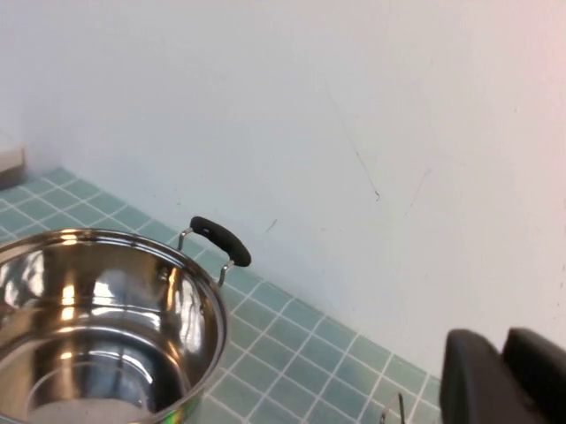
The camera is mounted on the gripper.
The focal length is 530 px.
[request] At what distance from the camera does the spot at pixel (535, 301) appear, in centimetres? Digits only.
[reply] 53.0
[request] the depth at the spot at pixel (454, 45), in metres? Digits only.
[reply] 0.465
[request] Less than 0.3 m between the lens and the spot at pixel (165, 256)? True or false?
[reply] False
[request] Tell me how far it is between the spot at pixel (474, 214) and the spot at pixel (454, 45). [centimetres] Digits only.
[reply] 16.1
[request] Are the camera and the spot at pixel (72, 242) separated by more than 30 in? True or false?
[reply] False
